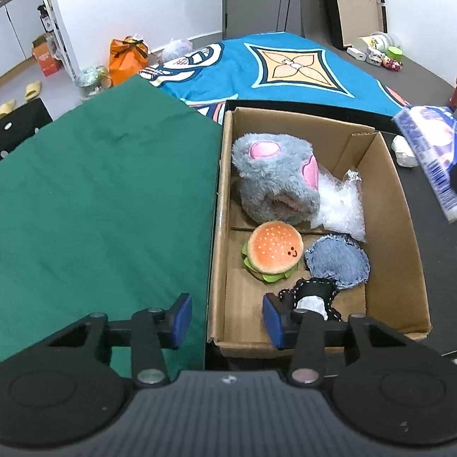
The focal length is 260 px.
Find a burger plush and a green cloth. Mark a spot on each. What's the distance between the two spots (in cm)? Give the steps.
Burger plush: pixel (272, 252), depth: about 22.7 cm
Green cloth: pixel (97, 215), depth: about 30.0 cm
Difference across the image: about 20.5 cm
Depth difference = 30.0 - 22.7 = 7.3 cm
Straight-line distance = sqrt(difference across the image^2 + depth difference^2) = sqrt(20.5^2 + 7.3^2) = 21.8 cm
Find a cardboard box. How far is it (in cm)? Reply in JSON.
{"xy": [394, 295], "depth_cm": 18.7}
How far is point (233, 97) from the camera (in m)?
0.39
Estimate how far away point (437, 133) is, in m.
0.10
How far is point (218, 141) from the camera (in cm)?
34.9
